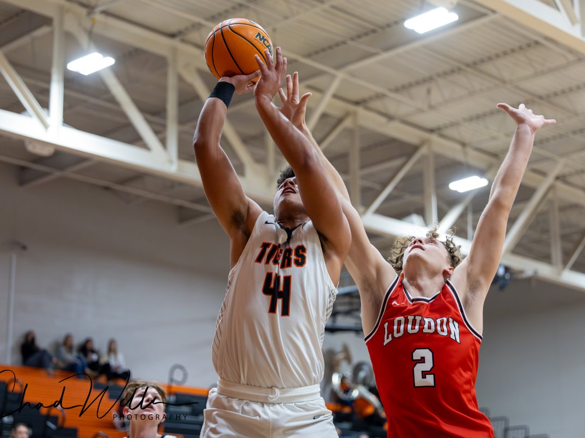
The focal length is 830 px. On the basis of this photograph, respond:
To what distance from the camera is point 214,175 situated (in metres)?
3.72

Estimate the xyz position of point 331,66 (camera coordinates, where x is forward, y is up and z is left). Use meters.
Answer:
(14.80, 2.72, -0.70)

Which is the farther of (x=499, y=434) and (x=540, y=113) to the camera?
(x=499, y=434)

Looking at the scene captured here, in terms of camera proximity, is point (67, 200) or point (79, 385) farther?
point (67, 200)

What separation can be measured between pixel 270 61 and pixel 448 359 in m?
1.66

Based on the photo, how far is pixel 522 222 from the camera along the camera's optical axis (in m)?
17.5

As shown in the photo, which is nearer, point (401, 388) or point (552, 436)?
point (401, 388)

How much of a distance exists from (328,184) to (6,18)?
12.3 m

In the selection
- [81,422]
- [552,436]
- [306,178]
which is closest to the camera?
[306,178]

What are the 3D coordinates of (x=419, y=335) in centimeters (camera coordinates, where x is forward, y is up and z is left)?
(400, -56, -61)

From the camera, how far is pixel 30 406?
13.6 feet

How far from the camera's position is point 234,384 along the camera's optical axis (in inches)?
137

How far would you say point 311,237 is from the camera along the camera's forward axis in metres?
3.66

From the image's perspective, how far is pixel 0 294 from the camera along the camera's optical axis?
18677 millimetres

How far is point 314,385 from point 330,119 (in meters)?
14.2

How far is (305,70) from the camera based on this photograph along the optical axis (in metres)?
15.3

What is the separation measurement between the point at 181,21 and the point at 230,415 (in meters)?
11.1

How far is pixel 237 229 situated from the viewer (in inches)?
150

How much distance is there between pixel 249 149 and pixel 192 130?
1568 millimetres

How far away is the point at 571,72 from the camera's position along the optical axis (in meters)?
14.9

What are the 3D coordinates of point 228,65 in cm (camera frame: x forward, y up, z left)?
(407, 75, 31)

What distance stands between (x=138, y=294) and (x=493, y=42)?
11336 mm

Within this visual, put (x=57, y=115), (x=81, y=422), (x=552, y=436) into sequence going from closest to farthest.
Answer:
(x=57, y=115) < (x=81, y=422) < (x=552, y=436)
